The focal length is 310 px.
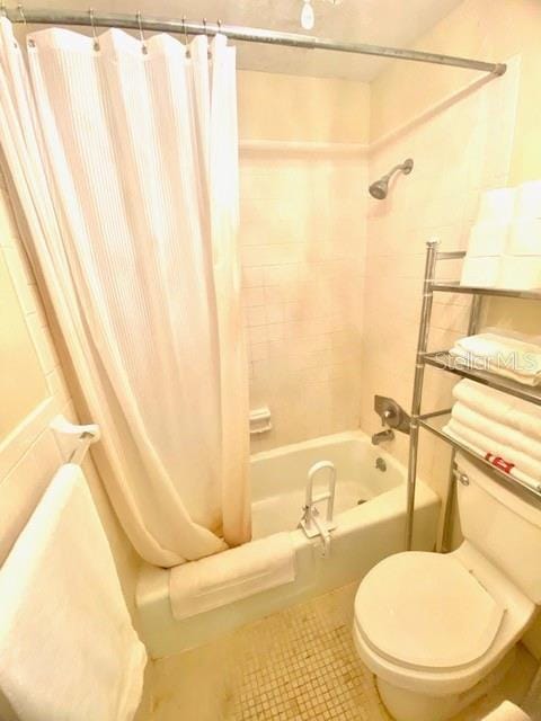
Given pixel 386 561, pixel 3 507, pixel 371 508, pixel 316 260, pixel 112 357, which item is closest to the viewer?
pixel 3 507

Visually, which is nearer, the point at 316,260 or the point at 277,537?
the point at 277,537

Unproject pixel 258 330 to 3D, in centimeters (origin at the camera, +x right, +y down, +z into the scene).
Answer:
(-6, -16, 162)

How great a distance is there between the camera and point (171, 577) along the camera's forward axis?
112 centimetres

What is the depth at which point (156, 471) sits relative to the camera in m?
1.06

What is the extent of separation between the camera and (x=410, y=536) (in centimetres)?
134

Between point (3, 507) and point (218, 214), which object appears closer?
point (3, 507)

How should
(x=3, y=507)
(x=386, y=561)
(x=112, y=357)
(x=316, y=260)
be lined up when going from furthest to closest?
1. (x=316, y=260)
2. (x=386, y=561)
3. (x=112, y=357)
4. (x=3, y=507)

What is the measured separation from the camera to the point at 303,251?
159 cm

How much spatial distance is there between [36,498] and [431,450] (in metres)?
1.45

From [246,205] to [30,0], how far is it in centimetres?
87

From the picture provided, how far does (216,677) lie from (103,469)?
0.90 meters

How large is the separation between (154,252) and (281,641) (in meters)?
1.53

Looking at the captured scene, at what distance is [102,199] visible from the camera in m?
0.86

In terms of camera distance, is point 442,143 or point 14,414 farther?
point 442,143

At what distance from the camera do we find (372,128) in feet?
4.86

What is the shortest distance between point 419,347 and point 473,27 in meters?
1.04

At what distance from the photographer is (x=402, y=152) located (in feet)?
4.38

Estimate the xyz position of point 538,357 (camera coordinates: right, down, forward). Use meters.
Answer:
(0.67, -0.01, 0.77)

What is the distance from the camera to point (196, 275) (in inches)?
39.0

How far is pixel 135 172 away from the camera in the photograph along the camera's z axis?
86cm

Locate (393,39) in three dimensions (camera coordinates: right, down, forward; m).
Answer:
(0.48, -1.24, 1.18)

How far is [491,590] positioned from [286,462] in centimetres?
107
